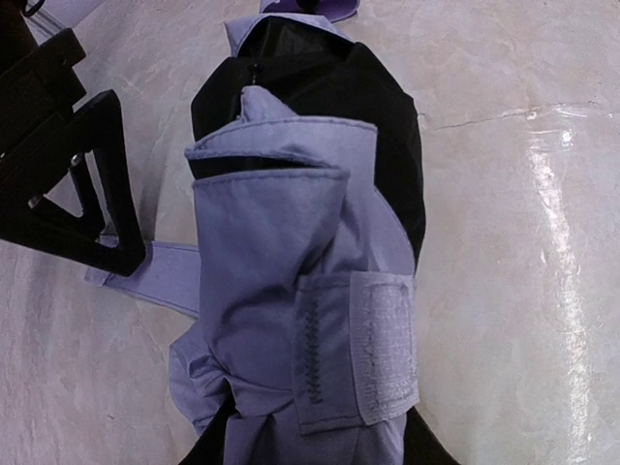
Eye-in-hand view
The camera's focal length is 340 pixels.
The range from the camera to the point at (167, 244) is 0.152 meters.
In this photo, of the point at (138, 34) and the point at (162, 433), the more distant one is the point at (138, 34).
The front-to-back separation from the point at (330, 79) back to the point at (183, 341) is 0.038 meters.
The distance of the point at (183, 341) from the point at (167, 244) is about 0.051 meters.
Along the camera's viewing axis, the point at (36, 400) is 0.177 meters out.
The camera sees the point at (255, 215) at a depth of 0.061 meters.
